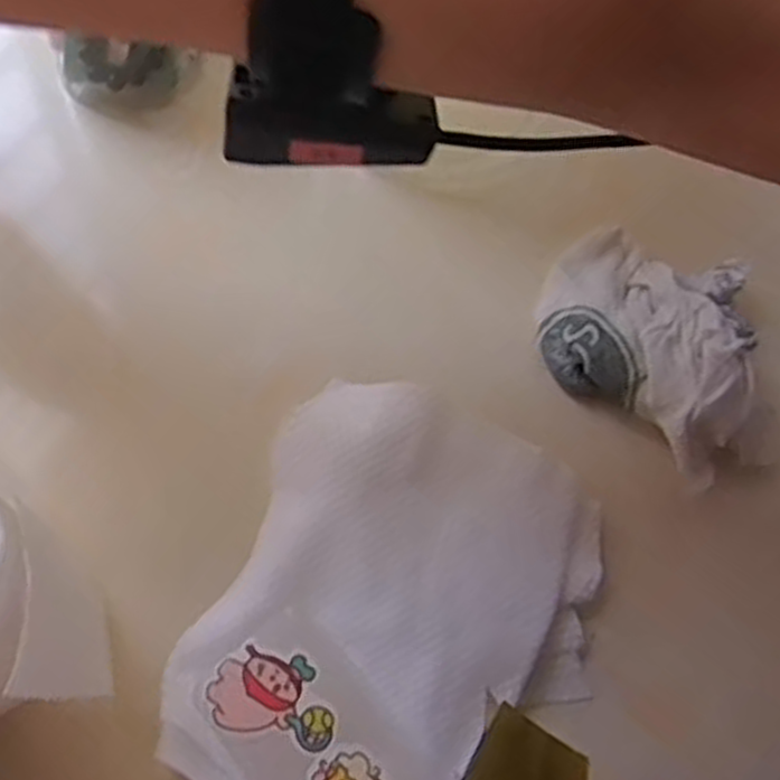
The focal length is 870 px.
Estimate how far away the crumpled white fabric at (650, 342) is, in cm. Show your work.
Edges: (563, 254), (752, 460)
Real size: about 12.1 cm
Apparent size = sqrt((752 - 563)^2 + (460 - 254)^2) = 280 px
Depth = focal length * real size / apparent size = 870 * 12.1 / 280 = 37.6 cm
